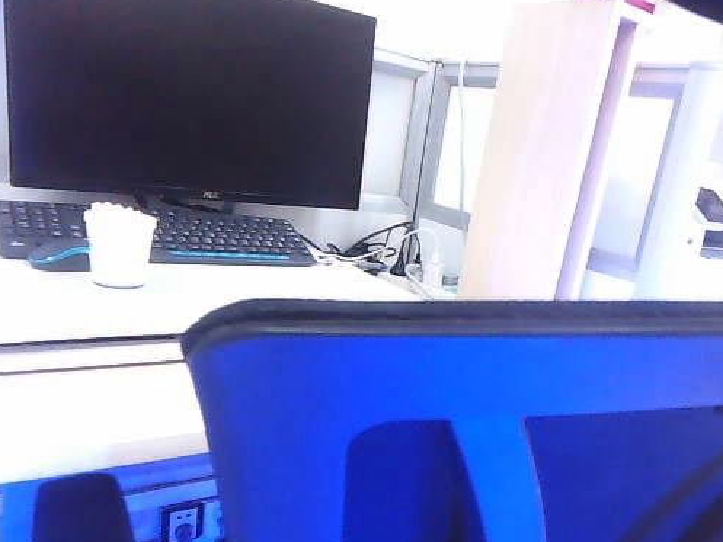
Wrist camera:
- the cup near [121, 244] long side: 10.1 centimeters
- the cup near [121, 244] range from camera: 79.9 centimeters
